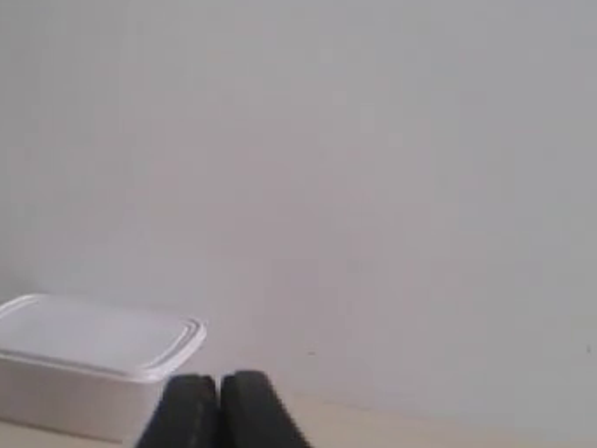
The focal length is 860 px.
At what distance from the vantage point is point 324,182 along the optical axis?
698 mm

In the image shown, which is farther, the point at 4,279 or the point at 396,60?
the point at 4,279

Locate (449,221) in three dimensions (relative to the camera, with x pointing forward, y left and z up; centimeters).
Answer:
(68.8, -11.6, 0.2)

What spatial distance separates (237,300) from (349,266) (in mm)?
102

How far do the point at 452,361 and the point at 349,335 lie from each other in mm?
84

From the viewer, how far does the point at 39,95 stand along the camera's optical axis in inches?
28.49

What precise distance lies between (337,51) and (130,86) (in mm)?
174

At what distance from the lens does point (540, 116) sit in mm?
656

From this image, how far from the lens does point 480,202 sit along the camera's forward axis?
2.233 feet

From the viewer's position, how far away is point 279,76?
2.237 ft

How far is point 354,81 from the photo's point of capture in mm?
673

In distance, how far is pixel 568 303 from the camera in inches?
27.11

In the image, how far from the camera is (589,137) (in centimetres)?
65.4

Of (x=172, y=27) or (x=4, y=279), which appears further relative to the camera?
(x=4, y=279)

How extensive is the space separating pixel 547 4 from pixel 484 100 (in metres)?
0.079

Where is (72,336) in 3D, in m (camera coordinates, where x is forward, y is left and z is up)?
(0.688, 0.183, -0.092)

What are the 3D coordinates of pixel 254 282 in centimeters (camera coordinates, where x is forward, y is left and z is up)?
(73.3, 3.7, -5.0)

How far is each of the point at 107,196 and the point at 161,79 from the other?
0.116 m

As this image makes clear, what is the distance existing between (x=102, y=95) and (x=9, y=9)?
108 mm

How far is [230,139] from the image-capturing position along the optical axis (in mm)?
703
